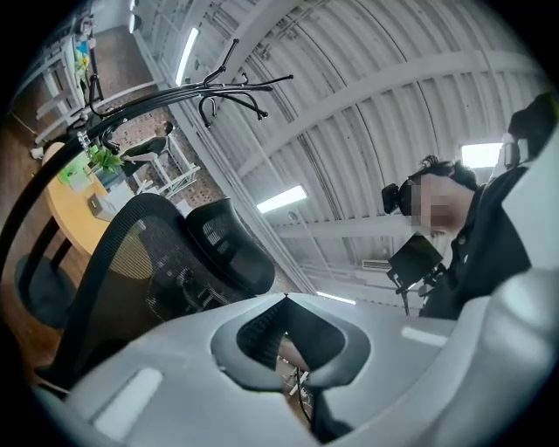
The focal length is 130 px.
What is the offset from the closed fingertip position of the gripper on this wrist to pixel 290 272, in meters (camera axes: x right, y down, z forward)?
(0.214, 1.299, 3.549)

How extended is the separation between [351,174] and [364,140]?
1.541 feet

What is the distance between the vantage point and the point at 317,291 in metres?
4.035

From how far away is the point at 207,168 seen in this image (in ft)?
8.224

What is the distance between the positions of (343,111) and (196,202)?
2864mm

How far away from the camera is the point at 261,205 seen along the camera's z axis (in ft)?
7.477

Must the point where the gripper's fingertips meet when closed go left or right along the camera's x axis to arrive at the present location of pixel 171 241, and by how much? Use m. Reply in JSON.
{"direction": "left", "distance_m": 0.236}

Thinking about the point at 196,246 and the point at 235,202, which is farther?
the point at 235,202

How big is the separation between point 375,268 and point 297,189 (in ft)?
6.591

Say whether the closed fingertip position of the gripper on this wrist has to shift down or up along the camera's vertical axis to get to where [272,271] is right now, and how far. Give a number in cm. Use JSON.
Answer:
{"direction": "down", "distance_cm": 10.7}

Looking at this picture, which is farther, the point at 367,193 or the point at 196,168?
the point at 196,168

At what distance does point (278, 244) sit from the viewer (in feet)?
10.419

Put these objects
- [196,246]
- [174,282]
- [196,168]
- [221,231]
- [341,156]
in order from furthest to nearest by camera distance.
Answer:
[196,168], [341,156], [221,231], [196,246], [174,282]

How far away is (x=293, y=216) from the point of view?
7.052 feet

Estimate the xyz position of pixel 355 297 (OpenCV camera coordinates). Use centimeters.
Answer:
(208.6, 206.6, 325.9)

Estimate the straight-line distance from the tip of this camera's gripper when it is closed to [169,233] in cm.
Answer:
26.5

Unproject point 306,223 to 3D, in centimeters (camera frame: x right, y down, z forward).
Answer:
(49.9, -5.9, 277.3)

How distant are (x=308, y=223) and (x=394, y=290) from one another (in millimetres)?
2462

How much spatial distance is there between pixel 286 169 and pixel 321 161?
0.652m

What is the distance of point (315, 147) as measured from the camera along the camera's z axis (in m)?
1.663

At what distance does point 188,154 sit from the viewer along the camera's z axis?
2275mm

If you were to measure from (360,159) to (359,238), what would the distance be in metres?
1.388

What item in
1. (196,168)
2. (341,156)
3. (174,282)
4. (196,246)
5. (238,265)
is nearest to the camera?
(174,282)

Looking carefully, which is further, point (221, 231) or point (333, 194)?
point (333, 194)

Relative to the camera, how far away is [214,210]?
0.277m

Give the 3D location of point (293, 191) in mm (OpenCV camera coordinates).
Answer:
(134, -446, 1677)

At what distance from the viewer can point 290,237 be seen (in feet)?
9.750
